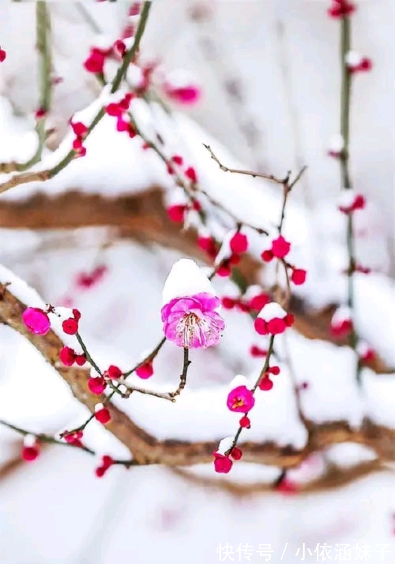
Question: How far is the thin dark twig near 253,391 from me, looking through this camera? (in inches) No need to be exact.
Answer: 14

